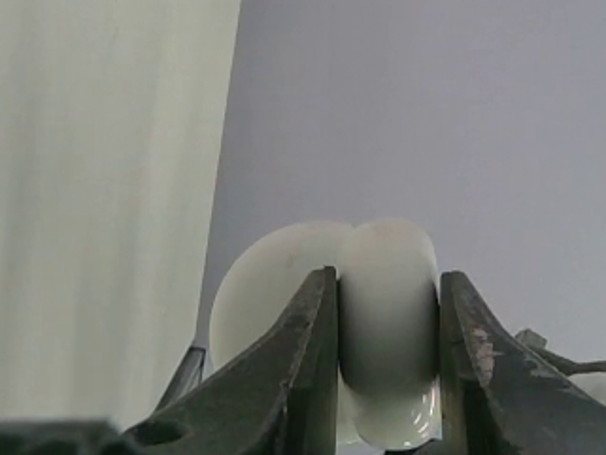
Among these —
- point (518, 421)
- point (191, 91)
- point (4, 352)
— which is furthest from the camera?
point (191, 91)

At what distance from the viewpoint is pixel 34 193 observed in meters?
0.304

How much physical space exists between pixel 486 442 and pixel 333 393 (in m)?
0.051

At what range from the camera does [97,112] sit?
35.8 cm

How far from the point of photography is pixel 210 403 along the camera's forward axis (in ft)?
0.280

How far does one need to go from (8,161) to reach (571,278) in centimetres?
67.1

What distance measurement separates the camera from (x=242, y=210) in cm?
81.9

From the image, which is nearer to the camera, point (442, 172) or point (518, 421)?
point (518, 421)

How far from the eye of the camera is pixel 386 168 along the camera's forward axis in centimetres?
79.3

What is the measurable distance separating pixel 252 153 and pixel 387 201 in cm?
15.5

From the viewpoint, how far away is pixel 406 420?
5.67 inches

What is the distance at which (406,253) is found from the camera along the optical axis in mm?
143

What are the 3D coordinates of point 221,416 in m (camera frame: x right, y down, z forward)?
(-0.008, 0.020, 0.081)

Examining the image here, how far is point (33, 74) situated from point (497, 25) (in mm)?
575

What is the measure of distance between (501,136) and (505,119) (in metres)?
0.019

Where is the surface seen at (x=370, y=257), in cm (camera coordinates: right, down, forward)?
(1.3, 0.6, 14.3)

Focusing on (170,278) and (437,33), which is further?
(437,33)

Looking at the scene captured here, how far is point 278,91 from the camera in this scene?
2.565ft

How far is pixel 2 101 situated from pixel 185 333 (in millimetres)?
514

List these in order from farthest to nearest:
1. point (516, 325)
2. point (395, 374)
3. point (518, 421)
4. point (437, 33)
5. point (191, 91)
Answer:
point (516, 325), point (437, 33), point (191, 91), point (395, 374), point (518, 421)

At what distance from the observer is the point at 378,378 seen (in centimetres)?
14.0

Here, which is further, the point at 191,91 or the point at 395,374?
the point at 191,91

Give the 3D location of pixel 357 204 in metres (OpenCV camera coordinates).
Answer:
(0.061, -0.025, 0.806)
